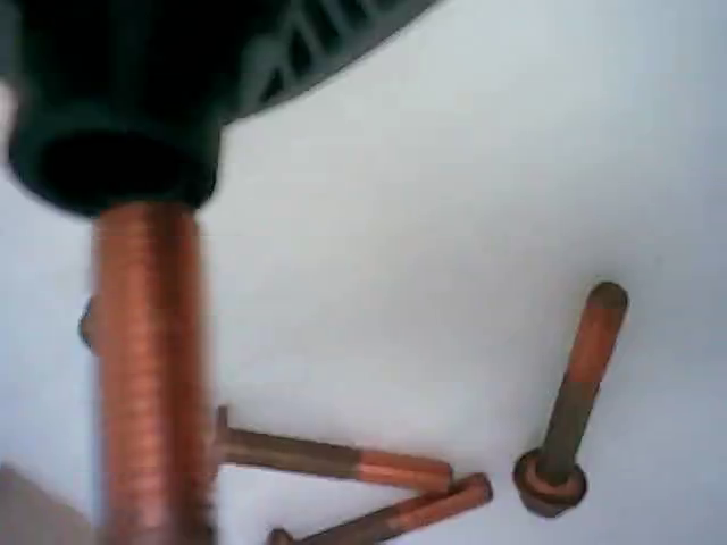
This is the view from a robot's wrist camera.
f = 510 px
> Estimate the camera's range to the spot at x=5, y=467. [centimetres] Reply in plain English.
The depth is 20.4 centimeters.
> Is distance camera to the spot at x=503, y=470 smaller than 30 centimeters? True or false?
True.
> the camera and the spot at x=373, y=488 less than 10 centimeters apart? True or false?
False.
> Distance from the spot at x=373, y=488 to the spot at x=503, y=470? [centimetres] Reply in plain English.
roughly 5.5 centimeters
